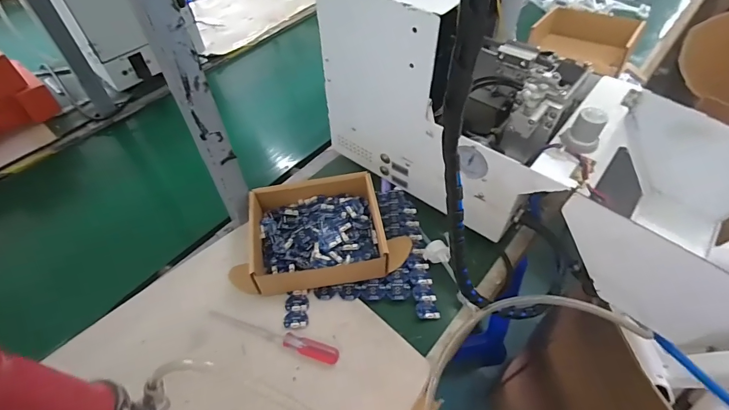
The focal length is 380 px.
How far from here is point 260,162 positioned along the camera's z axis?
1.191m

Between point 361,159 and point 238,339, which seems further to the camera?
point 361,159

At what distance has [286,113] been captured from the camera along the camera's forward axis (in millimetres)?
1289

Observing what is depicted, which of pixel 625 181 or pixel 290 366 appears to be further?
pixel 625 181

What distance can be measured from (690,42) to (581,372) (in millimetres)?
1254

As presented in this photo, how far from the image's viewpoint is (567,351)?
2.129 ft

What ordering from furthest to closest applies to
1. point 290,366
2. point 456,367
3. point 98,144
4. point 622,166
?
point 456,367, point 98,144, point 622,166, point 290,366

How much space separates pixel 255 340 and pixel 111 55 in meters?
0.682

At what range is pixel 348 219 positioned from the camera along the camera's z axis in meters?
0.512

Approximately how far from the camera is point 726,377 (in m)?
0.518

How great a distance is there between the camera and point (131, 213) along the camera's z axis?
2.985 feet

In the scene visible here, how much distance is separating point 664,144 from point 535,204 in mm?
196

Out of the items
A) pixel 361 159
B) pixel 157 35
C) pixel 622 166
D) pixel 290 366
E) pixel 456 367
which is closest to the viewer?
pixel 157 35

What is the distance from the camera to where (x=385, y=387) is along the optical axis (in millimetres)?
411

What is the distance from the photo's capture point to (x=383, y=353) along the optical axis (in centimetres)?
43.4

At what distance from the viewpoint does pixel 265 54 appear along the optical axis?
1.178m

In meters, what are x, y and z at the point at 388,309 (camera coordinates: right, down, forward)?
(0.028, 0.128, 0.469)

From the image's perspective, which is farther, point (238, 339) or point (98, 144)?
point (98, 144)

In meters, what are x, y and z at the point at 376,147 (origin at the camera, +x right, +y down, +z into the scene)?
(0.016, -0.085, 0.561)

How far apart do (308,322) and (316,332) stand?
0.016 metres

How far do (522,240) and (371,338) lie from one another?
0.838ft

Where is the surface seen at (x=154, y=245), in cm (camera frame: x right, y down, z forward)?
(-53.5, 10.3, 94.2)

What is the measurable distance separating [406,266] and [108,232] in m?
0.711
